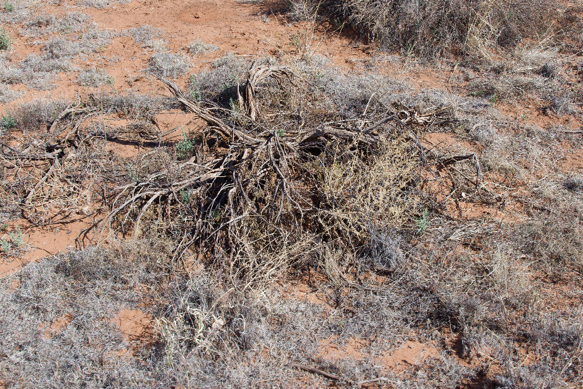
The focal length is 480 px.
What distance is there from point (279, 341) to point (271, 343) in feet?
0.19

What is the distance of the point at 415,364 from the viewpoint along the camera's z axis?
2902 mm

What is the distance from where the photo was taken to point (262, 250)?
3.52m

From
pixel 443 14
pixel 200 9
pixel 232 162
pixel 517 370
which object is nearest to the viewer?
pixel 517 370

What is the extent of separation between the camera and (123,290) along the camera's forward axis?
11.2 feet

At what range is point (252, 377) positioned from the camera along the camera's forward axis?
283cm

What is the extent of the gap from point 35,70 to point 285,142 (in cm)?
413

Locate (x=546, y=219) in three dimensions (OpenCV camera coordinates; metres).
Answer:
(2.05, 0.20, 3.78)

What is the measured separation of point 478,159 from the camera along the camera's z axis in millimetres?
4544

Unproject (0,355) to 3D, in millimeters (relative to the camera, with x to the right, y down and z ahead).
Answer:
(-1783, 985, 3045)

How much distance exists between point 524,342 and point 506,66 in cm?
408

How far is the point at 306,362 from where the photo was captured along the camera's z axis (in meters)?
2.94

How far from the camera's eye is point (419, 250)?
3581 mm

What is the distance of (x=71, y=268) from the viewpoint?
3.52 metres

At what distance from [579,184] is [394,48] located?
10.5 feet

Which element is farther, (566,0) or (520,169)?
(566,0)

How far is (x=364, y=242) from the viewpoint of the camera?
11.9 feet

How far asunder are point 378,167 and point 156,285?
1878 mm

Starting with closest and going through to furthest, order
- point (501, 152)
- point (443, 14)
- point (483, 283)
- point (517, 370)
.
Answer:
point (517, 370)
point (483, 283)
point (501, 152)
point (443, 14)

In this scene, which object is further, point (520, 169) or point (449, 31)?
point (449, 31)

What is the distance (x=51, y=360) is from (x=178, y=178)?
1557 millimetres

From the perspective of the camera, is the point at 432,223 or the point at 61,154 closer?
the point at 432,223

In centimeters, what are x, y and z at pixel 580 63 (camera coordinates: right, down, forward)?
(366, -166, 585)
